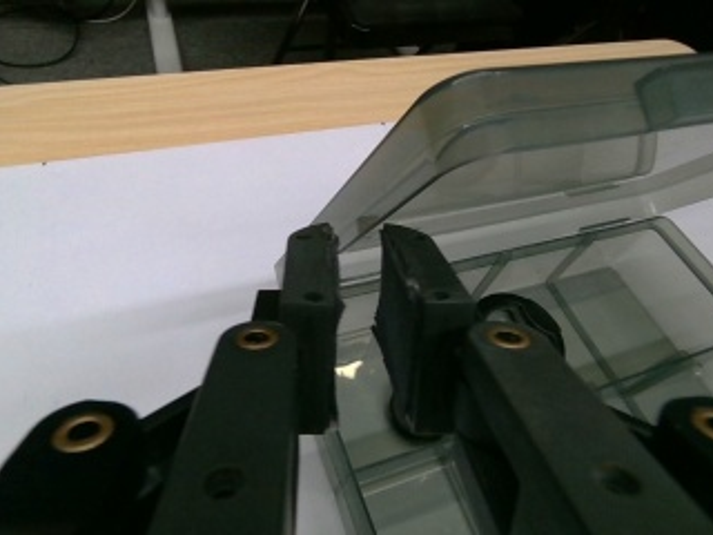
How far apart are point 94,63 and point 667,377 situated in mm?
1479

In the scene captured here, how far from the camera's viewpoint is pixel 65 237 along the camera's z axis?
0.221 meters

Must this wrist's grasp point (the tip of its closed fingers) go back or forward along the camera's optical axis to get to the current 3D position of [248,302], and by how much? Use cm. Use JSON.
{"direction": "forward", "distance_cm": 10.9}

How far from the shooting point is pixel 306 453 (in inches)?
7.40

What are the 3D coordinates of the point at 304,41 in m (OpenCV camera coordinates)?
(-0.152, -0.649, 1.377)

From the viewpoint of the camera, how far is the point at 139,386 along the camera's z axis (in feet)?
0.620

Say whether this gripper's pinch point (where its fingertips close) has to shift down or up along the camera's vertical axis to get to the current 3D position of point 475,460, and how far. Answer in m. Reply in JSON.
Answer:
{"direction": "down", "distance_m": 0.029}

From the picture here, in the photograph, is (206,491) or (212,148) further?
(212,148)

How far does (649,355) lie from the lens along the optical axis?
0.810ft

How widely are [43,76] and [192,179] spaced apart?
127.3 cm

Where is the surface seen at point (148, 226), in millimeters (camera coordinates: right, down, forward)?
(-104, -21, 234)

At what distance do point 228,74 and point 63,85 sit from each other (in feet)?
0.365

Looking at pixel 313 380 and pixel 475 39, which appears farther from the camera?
pixel 475 39

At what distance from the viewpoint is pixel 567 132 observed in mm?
91

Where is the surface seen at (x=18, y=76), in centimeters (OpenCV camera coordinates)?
(-87.1, -49.2, 118.4)

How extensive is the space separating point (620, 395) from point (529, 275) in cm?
6.7

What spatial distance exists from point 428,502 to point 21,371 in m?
0.168

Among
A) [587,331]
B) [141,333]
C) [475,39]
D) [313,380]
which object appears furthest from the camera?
[475,39]

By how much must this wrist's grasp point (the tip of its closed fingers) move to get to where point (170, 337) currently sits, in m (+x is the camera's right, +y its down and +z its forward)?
(-0.083, 0.028, 0.092)

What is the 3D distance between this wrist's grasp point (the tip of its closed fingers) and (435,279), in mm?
24

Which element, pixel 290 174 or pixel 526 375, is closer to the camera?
pixel 526 375

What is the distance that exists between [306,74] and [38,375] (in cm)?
27.9

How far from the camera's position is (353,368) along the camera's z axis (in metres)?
0.211

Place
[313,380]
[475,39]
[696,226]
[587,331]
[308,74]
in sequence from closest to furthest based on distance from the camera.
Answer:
[313,380], [587,331], [696,226], [308,74], [475,39]

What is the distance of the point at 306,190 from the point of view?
0.882 ft

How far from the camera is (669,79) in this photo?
0.312 ft

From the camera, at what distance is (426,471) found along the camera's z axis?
0.192 meters
